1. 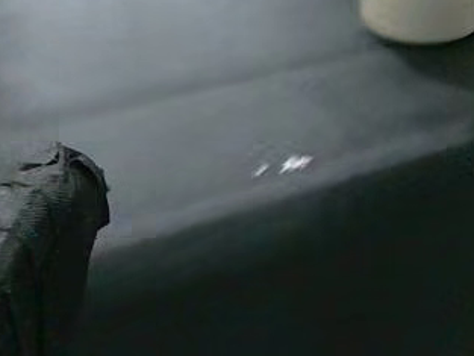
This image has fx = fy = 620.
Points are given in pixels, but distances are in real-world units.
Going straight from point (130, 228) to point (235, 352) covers 4.8 centimeters.
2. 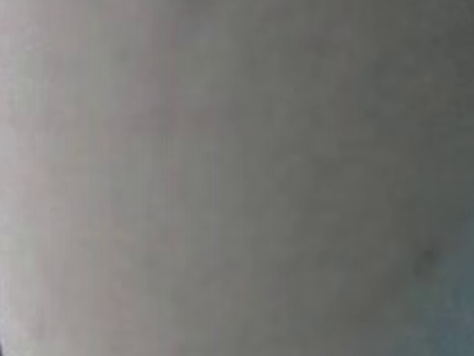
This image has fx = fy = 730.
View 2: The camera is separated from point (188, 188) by 4.3 centimeters.
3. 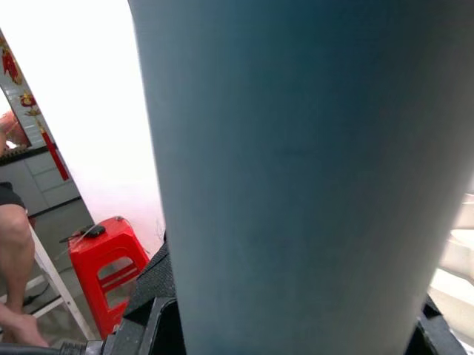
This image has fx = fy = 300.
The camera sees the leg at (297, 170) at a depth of 4.4 centimeters.
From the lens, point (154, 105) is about 4.9 centimeters away.
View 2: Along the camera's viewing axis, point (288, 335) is 4.6 centimeters out.
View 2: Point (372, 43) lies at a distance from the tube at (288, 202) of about 1.0 centimeters.
